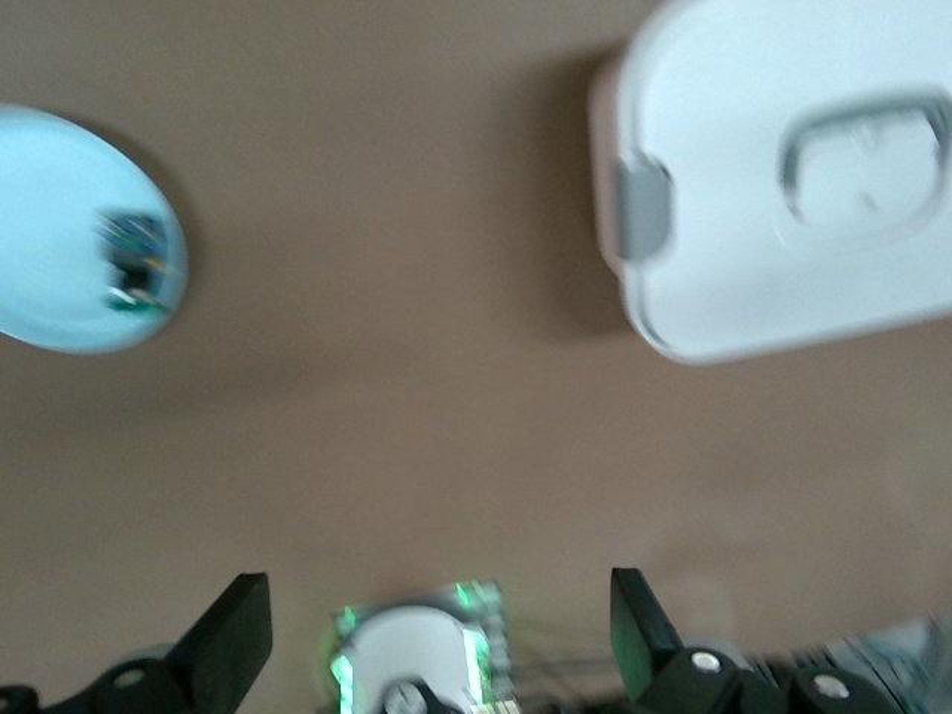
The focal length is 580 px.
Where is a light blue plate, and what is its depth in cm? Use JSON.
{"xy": [64, 177], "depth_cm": 44.3}
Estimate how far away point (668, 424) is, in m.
0.63
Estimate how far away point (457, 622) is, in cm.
69.8
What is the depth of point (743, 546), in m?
0.73
